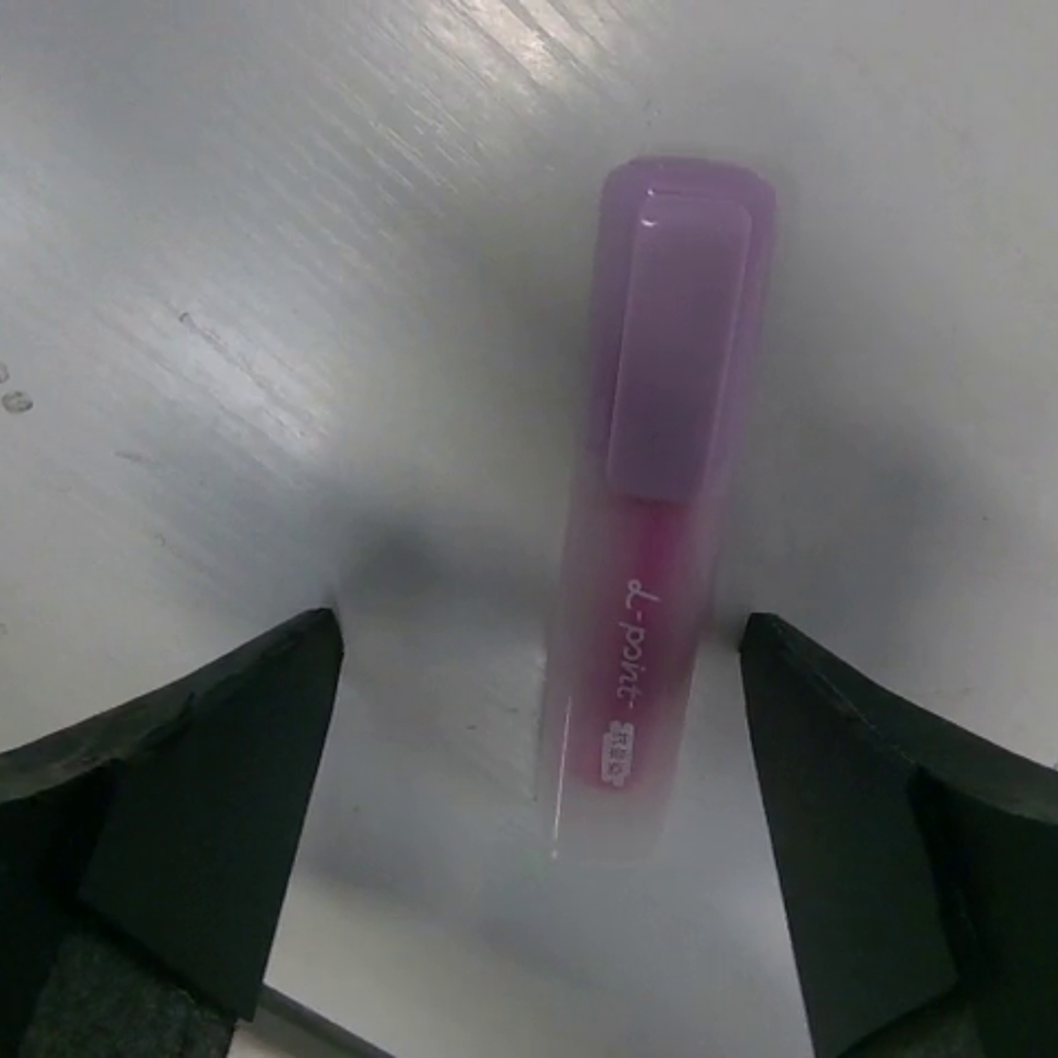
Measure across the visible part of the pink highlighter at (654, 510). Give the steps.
True span ~ 2.4 cm
Edges: (570, 501), (719, 518)
Apparent span = sqrt((719 - 570)**2 + (518 - 501)**2) = 150 px
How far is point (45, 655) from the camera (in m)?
0.153
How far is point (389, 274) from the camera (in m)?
0.128
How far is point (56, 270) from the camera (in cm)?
12.8
